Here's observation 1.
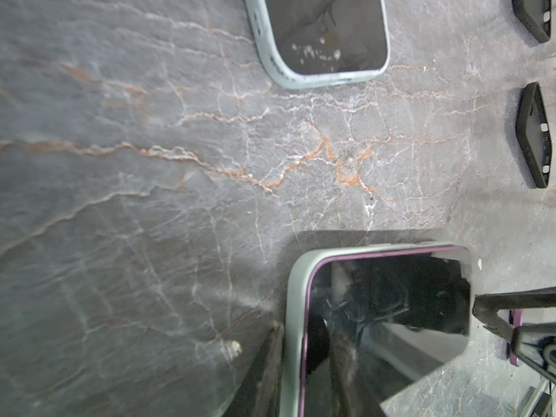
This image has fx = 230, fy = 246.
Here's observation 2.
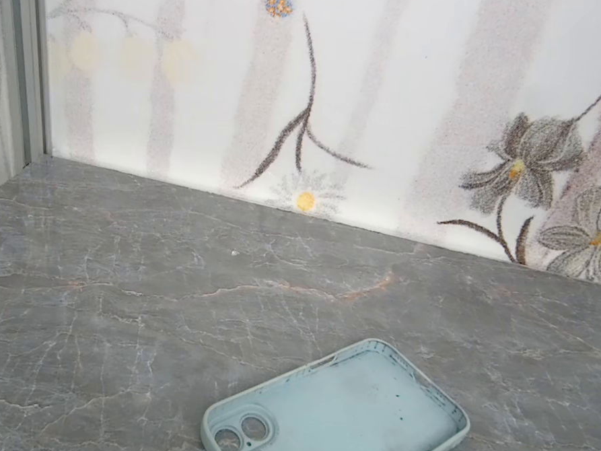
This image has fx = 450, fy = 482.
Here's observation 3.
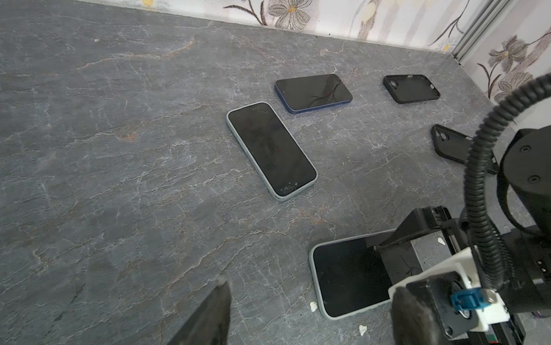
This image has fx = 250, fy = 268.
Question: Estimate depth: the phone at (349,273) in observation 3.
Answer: Approx. 29.8 cm.

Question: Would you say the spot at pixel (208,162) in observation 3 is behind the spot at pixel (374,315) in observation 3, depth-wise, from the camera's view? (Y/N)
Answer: Y.

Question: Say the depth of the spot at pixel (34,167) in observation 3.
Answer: Approx. 30.5 cm.

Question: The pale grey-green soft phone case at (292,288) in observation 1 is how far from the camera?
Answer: Approx. 9.8 cm.

